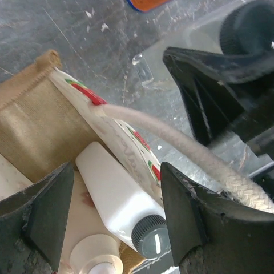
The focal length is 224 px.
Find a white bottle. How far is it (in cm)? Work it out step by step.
Pixel: (111, 197)
Edges: (104, 223), (139, 185)
Apparent size = sqrt((139 - 104)**2 + (223 - 185)**2) = 52 px
Physical size ~ 4.3 cm
Depth = focal length * physical size / apparent size = 224 * 4.3 / 52 = 18.5 cm
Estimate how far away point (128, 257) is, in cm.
23.1
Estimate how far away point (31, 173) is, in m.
0.311
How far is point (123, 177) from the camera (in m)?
0.213
